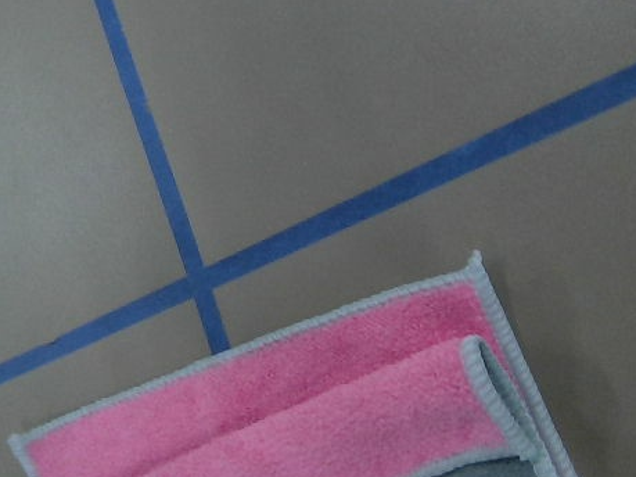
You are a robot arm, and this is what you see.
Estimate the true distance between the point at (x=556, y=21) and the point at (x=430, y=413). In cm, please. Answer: Straight line: 13.7 cm.
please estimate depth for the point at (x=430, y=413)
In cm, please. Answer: It's roughly 21.5 cm from the lens.
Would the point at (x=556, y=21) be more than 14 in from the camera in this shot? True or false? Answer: False
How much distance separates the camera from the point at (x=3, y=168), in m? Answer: Estimated at 0.332 m.
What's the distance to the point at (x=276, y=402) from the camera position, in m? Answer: It's roughly 0.256 m from the lens.
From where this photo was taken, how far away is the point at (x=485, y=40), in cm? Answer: Estimated at 22.3 cm.
